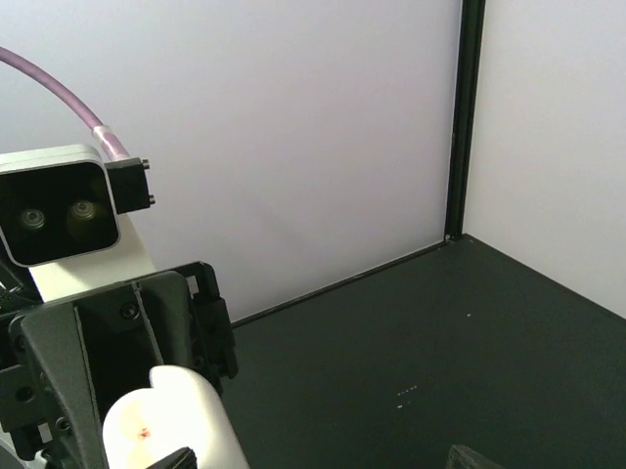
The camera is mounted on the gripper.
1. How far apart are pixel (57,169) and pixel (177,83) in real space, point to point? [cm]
48.2 cm
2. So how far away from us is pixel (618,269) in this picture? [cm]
67.0 cm
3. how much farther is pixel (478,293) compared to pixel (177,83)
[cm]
16.8 cm
